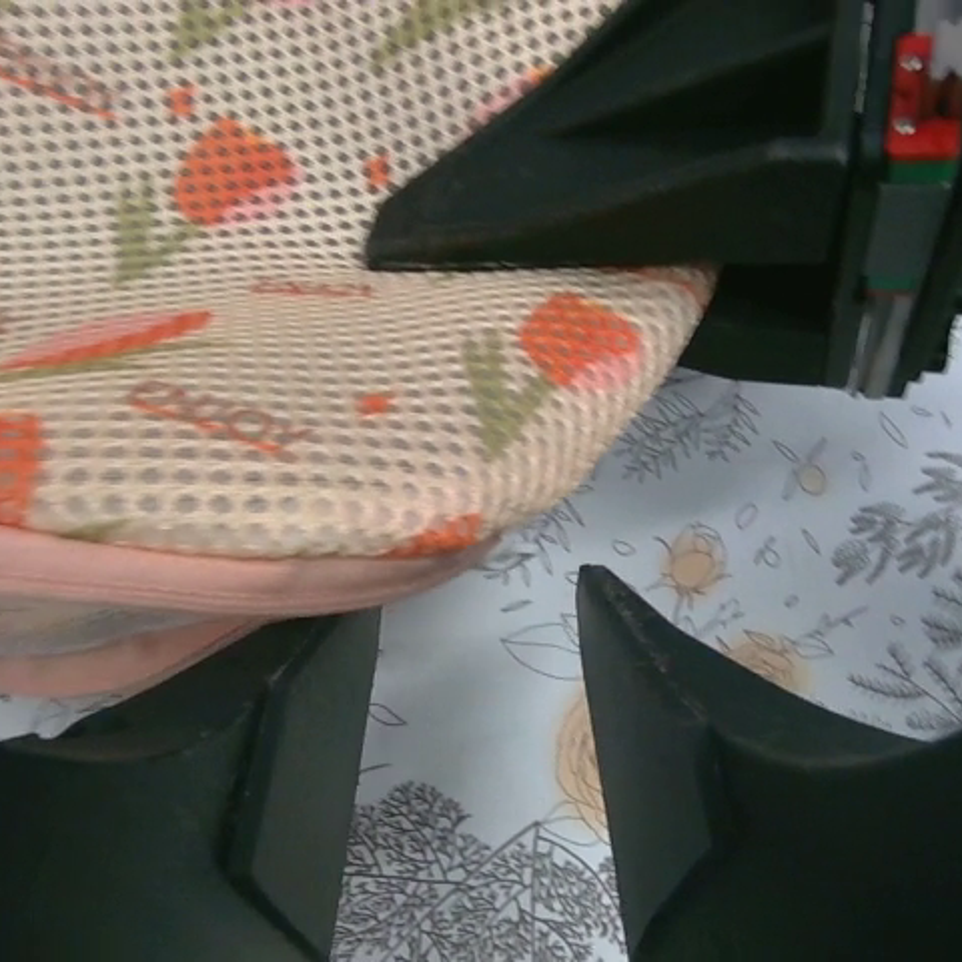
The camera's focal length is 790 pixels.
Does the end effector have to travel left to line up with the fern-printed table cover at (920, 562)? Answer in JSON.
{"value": false}
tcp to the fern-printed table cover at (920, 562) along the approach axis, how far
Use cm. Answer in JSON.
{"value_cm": 5.3}
